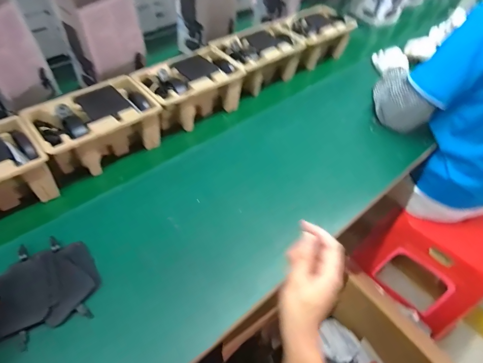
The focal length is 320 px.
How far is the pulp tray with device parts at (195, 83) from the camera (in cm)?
75.9
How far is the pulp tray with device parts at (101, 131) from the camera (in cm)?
65.6
